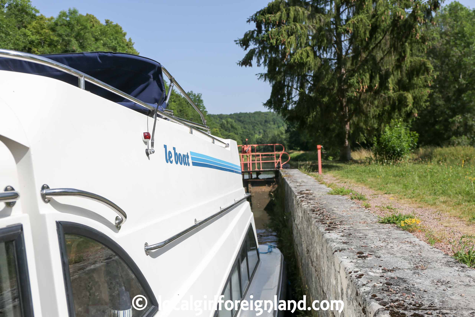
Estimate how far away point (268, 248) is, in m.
6.309
